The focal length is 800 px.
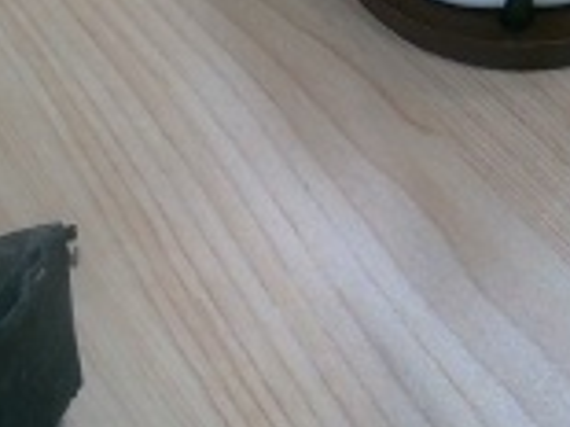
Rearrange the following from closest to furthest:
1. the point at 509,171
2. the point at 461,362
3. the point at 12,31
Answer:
the point at 461,362
the point at 509,171
the point at 12,31

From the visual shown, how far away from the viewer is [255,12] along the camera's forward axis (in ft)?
0.772

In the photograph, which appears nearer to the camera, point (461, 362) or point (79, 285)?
point (461, 362)

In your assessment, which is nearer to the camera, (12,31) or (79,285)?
(79,285)

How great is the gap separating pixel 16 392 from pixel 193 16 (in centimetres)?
17.8

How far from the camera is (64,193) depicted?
218mm

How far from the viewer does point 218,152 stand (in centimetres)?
21.5

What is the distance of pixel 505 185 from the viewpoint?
0.641 feet

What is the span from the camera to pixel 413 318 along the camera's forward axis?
0.604 feet

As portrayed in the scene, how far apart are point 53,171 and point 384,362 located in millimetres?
106

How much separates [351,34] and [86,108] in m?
0.078

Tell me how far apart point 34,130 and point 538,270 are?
14.2 cm

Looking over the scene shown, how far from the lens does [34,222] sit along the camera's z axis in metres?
0.215

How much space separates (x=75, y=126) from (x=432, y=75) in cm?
10.0

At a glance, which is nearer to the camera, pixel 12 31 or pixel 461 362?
pixel 461 362

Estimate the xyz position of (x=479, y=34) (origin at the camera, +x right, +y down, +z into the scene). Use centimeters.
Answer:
(5.0, -4.6, 20.5)

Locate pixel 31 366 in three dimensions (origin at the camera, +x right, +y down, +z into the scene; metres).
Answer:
(-0.026, 0.016, 0.082)

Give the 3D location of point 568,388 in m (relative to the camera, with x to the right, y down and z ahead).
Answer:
(0.061, 0.038, 0.171)

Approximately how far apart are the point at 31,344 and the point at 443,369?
11.5 centimetres

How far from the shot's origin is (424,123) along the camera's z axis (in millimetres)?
208

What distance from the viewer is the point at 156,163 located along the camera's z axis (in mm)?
217

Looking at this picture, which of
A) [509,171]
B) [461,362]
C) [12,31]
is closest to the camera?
[461,362]

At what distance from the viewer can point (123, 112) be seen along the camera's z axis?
0.227m
